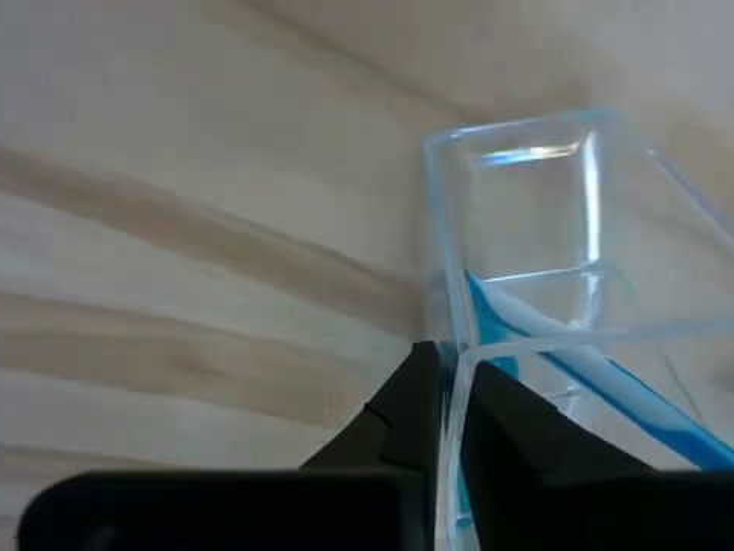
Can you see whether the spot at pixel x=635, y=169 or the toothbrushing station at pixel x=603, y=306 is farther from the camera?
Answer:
The toothbrushing station at pixel x=603, y=306
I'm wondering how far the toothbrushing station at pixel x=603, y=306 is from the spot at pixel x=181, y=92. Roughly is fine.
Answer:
Approximately 16 centimeters
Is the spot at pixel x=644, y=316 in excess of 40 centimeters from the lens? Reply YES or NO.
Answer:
NO
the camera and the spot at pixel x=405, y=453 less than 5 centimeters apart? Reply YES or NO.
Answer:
NO
